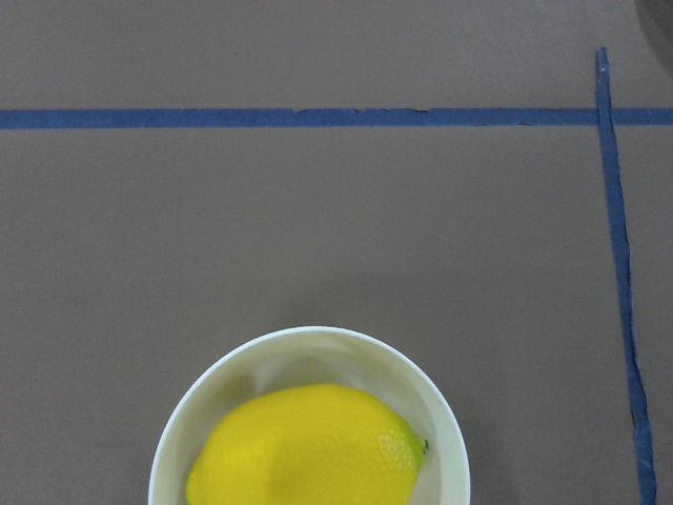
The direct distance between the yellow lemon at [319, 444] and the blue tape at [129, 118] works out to 181 millimeters.
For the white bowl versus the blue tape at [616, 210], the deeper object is the blue tape.
